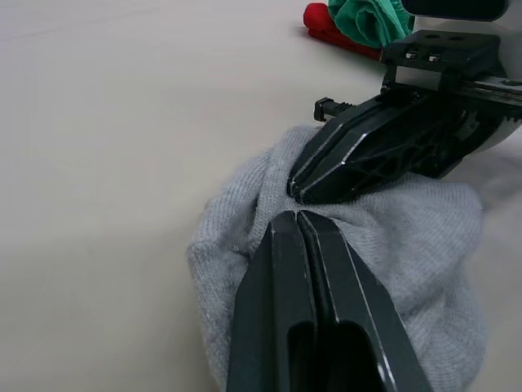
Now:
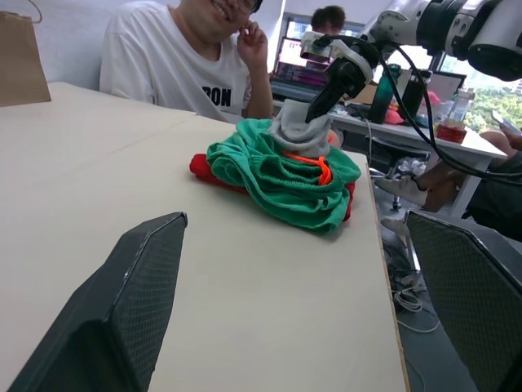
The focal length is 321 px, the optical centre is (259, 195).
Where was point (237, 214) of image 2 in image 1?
[369, 77]
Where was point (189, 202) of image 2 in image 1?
[304, 57]
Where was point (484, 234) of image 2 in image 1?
on the gripper
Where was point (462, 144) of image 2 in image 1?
out of view
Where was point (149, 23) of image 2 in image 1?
out of view
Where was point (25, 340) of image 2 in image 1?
[115, 177]
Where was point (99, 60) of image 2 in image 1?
out of view
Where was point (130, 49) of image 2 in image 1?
out of view
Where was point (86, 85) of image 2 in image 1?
out of view
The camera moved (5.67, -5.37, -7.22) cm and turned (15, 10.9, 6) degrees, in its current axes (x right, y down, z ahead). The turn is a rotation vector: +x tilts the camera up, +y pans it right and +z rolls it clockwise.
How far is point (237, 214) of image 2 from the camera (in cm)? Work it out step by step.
Match in image 1: (369, 77)
Lens distortion: small
Without the rotation = (369, 77) rotated by (-15, -10.9, -6) degrees = (292, 162)
Parallax in x = 292 − 237 = 55 px
Pixels from centre = 292 − 259 = 33 px
Depth = (focal length × move right − pixels from centre × move ahead) / parallax = (321 × 5.67 − 33 × (-7.22)) / 55 = (1820.07 − (-238.26)) / 55 = 2058.33 / 55 = 37.4 cm
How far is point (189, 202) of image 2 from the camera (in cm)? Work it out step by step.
Match in image 1: (304, 57)
Lens distortion: small
Without the rotation = (304, 57) rotated by (-15, -10.9, -6) degrees = (232, 148)
Parallax in y = 148 − 202 = -54 px
Pixels from centre = 148 − 195 = -47 px
Depth = (focal length × move down − pixels from centre × move ahead) / parallax = (321 × (-5.37) − (-47) × (-7.22)) / (-54) = (-1723.77 − 339.34) / (-54) = -2063.11 / (-54) = 38.2 cm
